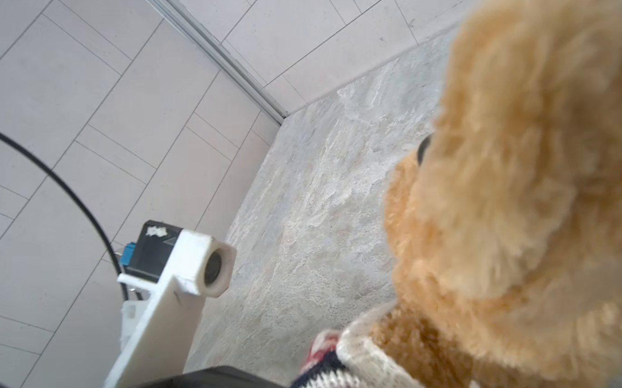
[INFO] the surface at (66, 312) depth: 0.566 metres
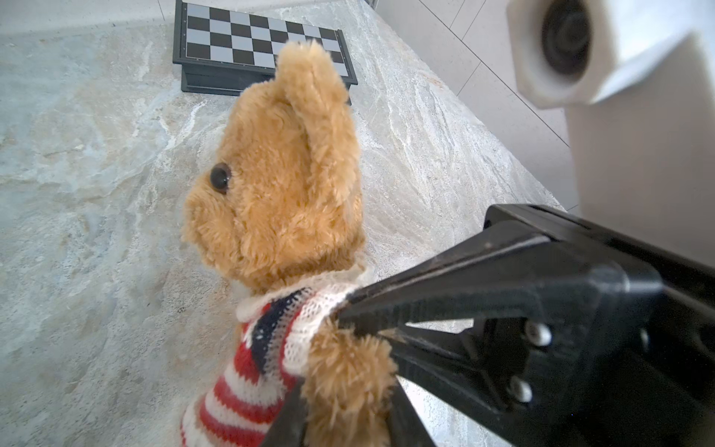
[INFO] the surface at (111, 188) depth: 0.269 metres
